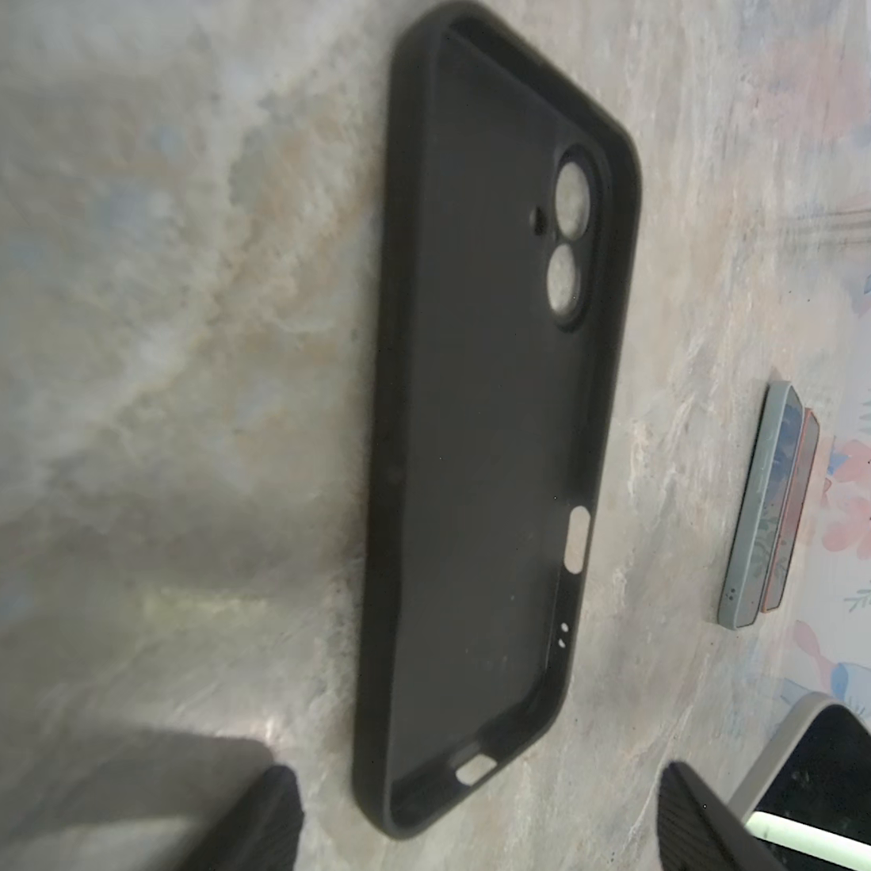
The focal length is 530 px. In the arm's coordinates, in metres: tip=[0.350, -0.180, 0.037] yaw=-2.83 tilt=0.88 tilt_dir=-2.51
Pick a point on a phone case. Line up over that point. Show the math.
Phone case: pixel (493, 372)
Where the gripper would land: (392, 739)
Offset right in the picture: about 0.035 m
Offset up in the picture: about 0.066 m
Picture right, in the arm's axes = (cos(yaw), sin(yaw)) = (cos(-2.83), sin(-2.83)) = (-0.952, -0.307)
Picture up, in the arm's axes = (-sin(yaw), cos(yaw)) = (0.307, -0.952)
Move = offset right * picture right + offset up * picture up = 0.035 * (-0.952, -0.307) + 0.066 * (0.307, -0.952) = (-0.013, -0.074) m
Goal = tip + move = (0.350, -0.180) + (-0.013, -0.074) = (0.337, -0.254) m
Distance to move = sqrt((-0.013)^2 + (-0.074)^2) = 0.075 m
Lined up before moving (within 0.02 m)? 0.075 >= 0.02, so no
